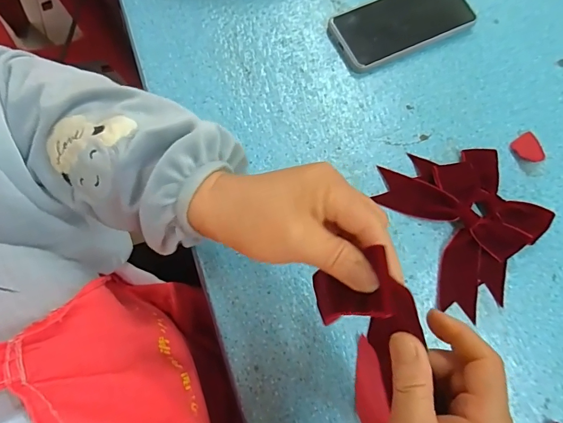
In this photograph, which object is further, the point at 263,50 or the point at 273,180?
the point at 263,50

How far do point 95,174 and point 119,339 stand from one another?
4.52 inches

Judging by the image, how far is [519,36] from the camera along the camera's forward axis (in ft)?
1.51

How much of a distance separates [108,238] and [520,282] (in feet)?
1.37

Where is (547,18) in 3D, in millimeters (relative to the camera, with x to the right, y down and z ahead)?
(324, -234, 470)

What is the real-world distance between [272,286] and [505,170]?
273 mm

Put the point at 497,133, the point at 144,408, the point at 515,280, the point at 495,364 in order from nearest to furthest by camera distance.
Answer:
the point at 495,364
the point at 144,408
the point at 515,280
the point at 497,133

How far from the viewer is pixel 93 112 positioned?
0.27m

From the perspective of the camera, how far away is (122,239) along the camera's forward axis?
1.409 ft

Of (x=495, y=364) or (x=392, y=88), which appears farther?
(x=392, y=88)

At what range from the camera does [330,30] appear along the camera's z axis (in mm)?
450

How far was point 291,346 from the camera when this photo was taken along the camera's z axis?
35.2cm

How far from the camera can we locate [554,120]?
0.43 m

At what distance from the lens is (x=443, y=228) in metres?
0.39

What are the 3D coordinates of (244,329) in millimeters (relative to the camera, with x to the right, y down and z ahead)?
(-34, 108, 353)

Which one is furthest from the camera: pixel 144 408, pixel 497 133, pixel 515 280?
pixel 497 133

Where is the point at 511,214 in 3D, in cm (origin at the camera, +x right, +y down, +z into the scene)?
(22.6, 0.3, 38.0)

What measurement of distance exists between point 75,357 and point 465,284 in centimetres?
33.5

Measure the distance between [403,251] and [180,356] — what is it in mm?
233

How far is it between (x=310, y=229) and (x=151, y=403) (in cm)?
16.8

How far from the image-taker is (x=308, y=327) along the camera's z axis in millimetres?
358

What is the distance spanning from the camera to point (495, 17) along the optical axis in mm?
467

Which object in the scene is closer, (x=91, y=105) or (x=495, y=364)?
(x=495, y=364)
